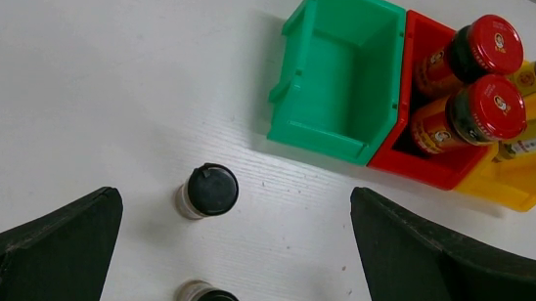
Q: Left or right: which way must the jaws travel to line up with the red-capped jar at (485, 113)? Reply in plain English.
A: Right!
Q: Give me the side offset to the red cap at (494, 39), measured from the fingertips. Reply in plain English.
A: It's 0.251 metres to the right.
Q: How far should the end effector advance along its axis to be level with the red cap at (494, 39)? Reply in plain English.
A: The red cap at (494, 39): 0.244 metres.
